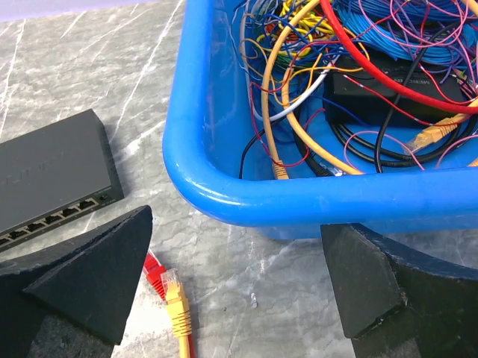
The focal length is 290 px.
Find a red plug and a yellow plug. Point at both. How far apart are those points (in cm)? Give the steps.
Red plug: at (153, 268), depth ≈ 21.3 cm
Yellow plug: at (178, 303), depth ≈ 19.6 cm
Offset in the image plane ≈ 2.8 cm
Depth offset = 21.3 − 19.6 = 1.7 cm
Distance = √(offset in the image plane² + depth offset²) = √(2.8² + 1.7²) = 3.3 cm
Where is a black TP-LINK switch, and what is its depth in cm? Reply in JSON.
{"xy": [58, 175], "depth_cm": 25.0}
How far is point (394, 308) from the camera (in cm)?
7.6
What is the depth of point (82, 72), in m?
0.360
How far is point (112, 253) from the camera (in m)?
0.107
